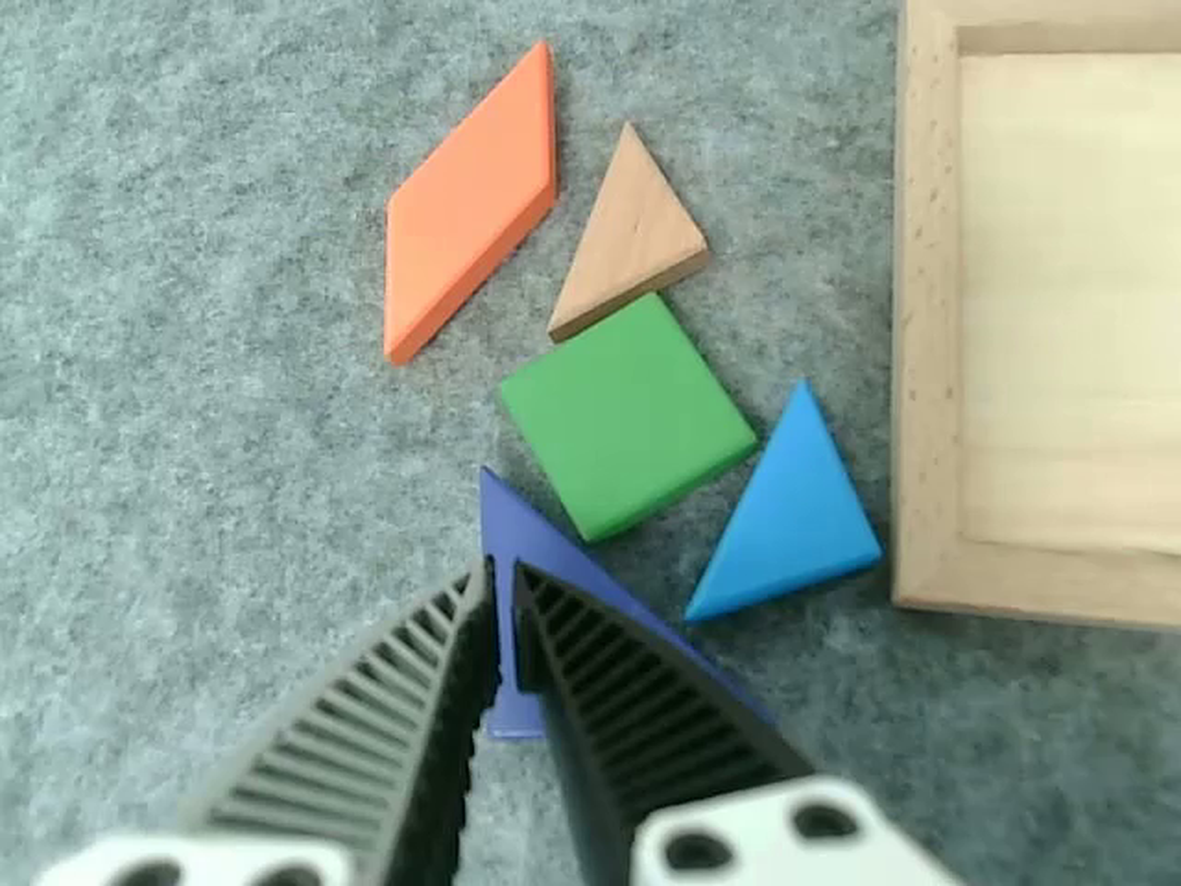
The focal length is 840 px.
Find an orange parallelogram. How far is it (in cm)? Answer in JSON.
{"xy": [471, 200], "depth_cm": 17.1}
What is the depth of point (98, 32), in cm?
20.4
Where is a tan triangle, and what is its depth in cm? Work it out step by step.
Location: (632, 239)
Edge pixels: (585, 229), (695, 271)
Size in the image = sqrt((695 - 585)^2 + (271 - 229)^2) = 118 px
Real size: about 2.3 cm
Distance = focal length * real size / size in the image = 840 * 2.3 / 118 = 16.4 cm
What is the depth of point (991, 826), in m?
0.136
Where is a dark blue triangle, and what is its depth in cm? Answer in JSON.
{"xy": [523, 534], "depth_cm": 14.1}
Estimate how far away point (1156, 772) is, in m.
0.135
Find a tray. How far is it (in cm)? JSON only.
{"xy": [927, 371], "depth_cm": 14.0}
